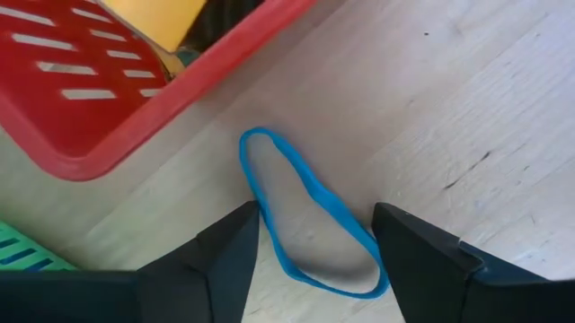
Would a gripper entering from the right border of the photo reach the red basket @ 73,134 sooner than one entering from the left border?
no
After a horizontal flip of this frame, like a selfie preview, where would the red basket @ 73,134 appear: right or left?
right
